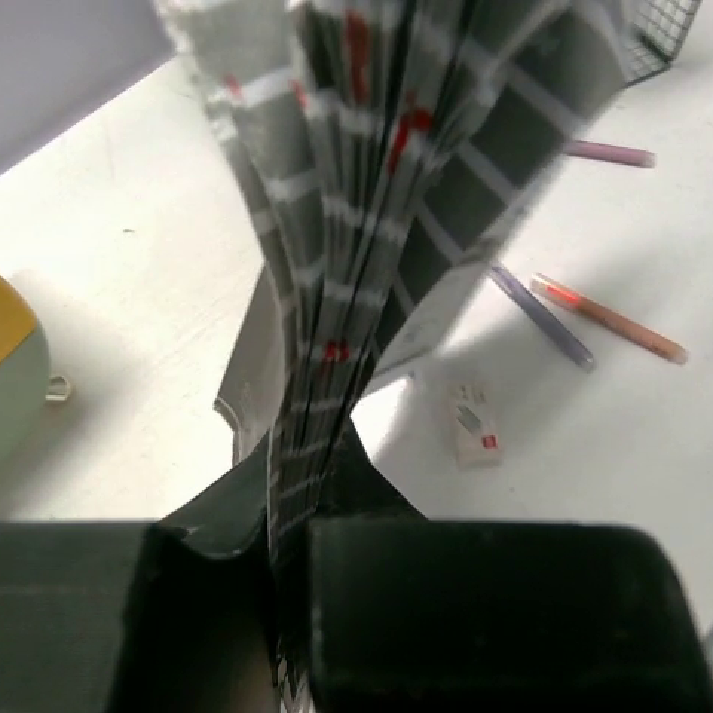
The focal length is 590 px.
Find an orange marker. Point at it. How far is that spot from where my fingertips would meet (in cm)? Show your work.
Where the fingertips would meet: at (316, 427), depth ≈ 14.9 cm
Orange marker: at (562, 296), depth ≈ 44.1 cm
Ahead = object depth - fingertip depth = 44.1 - 14.9 = 29.2 cm
Right of the fingertips ≈ 17.5 cm
Down from the fingertips ≈ -6.7 cm
Straight-line distance = √(ahead² + right² + down²) = √(29.2² + 17.5² + (-6.7)²) = 34.7 cm
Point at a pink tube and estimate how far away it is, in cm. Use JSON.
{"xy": [584, 149], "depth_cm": 49.7}
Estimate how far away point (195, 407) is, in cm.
45.1
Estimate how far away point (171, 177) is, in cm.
56.1
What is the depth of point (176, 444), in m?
0.440
